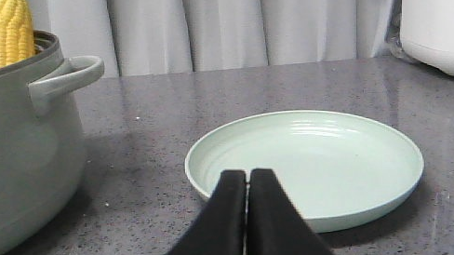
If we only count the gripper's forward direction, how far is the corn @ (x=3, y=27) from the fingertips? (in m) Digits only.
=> 0.271
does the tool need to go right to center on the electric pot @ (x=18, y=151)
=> no
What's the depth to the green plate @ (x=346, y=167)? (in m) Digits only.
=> 0.419
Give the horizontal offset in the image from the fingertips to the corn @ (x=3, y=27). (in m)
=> left: 0.197
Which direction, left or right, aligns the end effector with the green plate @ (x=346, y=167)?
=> right
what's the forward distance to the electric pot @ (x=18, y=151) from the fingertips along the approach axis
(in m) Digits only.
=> 0.175
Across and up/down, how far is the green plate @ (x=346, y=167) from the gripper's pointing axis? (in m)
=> right: 0.091 and down: 0.146
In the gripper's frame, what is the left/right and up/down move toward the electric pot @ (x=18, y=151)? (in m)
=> left: 0.152 and down: 0.079
